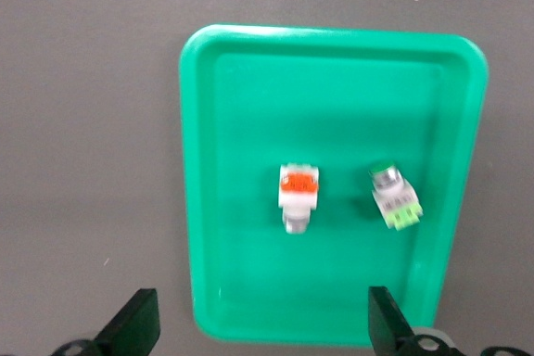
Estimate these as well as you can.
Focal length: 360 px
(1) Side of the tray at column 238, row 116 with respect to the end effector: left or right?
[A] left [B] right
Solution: A
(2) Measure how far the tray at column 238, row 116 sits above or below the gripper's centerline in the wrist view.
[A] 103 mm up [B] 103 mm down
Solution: A
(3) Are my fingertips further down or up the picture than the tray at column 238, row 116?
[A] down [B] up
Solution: A
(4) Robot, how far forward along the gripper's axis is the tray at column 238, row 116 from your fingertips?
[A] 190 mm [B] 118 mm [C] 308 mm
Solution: A
